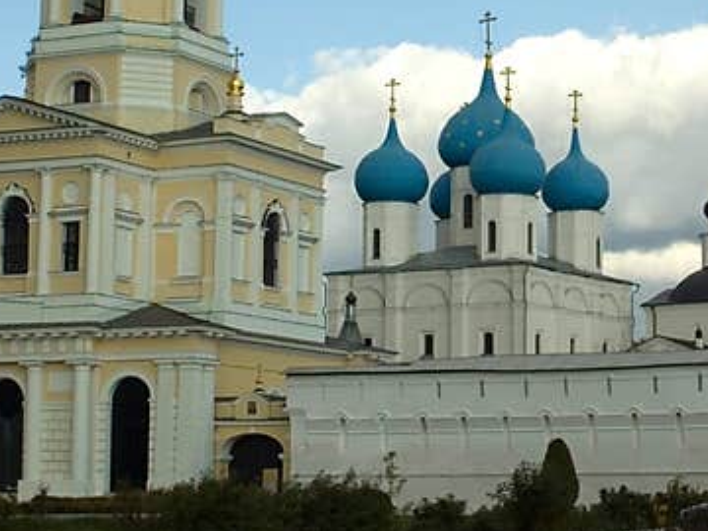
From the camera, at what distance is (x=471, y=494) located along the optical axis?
39.3 meters

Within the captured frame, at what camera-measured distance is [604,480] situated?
1494 inches

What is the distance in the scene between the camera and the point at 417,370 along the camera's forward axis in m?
40.4

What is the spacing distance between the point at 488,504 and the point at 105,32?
51.2ft

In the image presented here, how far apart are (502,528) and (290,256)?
26.4 metres

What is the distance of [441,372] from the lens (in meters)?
40.2

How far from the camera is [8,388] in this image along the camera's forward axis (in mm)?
44752

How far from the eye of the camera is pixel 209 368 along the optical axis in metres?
43.0

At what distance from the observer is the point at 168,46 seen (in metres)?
46.3

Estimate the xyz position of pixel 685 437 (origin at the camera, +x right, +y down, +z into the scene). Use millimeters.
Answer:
(6371, 3328, 37086)

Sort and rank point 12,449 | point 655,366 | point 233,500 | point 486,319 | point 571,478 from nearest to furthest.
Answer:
1. point 233,500
2. point 571,478
3. point 655,366
4. point 12,449
5. point 486,319

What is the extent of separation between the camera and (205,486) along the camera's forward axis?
22.0m

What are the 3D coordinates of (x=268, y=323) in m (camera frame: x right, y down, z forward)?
(-2.01, 1.37, 46.55)

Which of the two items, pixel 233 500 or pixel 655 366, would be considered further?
pixel 655 366

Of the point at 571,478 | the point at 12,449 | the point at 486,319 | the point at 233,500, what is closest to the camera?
the point at 233,500

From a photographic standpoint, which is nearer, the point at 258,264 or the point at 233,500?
the point at 233,500

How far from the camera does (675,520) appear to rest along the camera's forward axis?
19061 millimetres

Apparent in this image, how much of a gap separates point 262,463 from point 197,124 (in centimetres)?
878

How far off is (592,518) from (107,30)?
2097 cm

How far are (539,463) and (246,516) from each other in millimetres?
17806

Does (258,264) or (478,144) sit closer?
(258,264)

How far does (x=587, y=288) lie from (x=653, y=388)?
25401 mm

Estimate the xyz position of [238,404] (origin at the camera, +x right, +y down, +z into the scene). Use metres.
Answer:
(-2.51, 3.05, 43.32)
